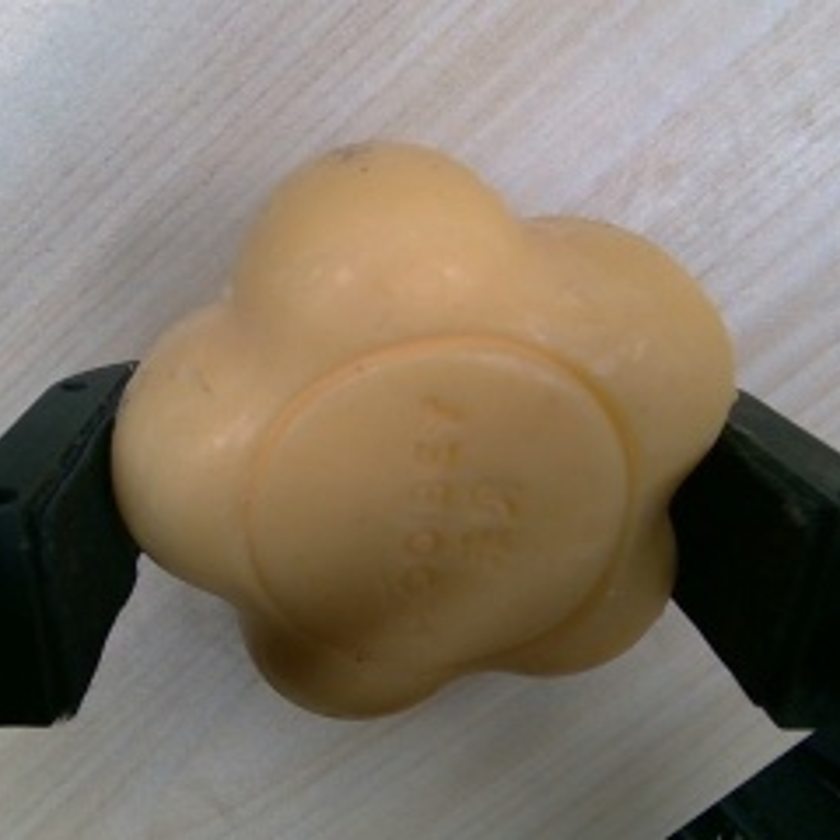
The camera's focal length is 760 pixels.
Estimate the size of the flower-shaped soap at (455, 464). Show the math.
True size ≈ 6.2 cm
Endpoints: (159, 342), (670, 554)
Size in the image = √((670 − 159)² + (554 − 342)²) = 553 px
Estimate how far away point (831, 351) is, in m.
0.128
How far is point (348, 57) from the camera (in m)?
0.113
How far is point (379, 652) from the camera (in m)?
0.080
